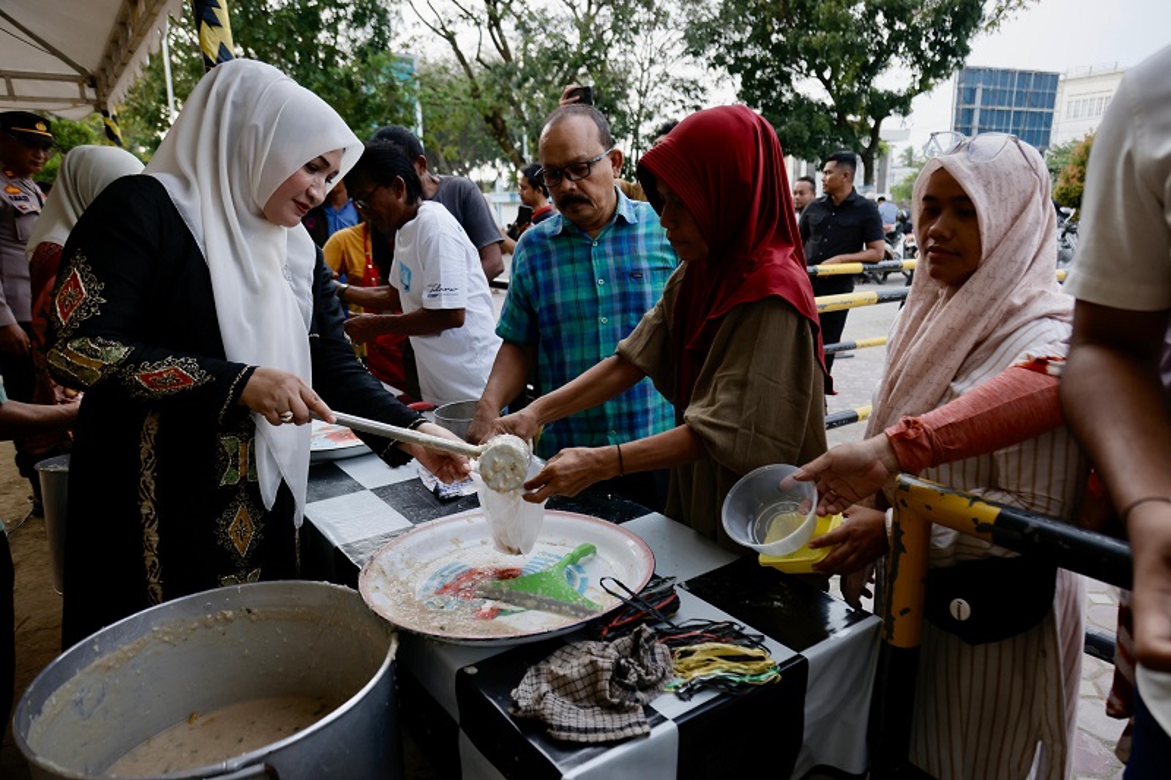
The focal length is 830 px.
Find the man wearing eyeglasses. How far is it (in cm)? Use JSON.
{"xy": [583, 294], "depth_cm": 197.0}
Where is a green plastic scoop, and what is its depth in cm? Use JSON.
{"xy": [545, 589], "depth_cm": 122.8}
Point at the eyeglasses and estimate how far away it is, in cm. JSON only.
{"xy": [975, 147], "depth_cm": 134.7}
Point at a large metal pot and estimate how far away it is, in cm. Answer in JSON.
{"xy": [218, 676], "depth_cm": 124.4}
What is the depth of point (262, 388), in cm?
128.0
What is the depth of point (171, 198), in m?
1.376
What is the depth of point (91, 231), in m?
1.311
